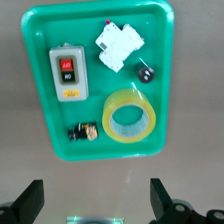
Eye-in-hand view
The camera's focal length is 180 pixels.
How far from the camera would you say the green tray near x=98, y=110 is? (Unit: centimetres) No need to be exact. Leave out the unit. 41
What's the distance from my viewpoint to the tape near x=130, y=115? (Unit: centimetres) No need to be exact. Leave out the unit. 42
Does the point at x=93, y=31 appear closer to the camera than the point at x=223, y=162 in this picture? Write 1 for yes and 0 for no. 1
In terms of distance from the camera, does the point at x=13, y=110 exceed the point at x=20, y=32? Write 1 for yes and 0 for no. 1
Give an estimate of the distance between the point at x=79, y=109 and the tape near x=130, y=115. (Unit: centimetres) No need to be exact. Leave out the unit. 12
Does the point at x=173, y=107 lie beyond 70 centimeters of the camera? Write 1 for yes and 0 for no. 0
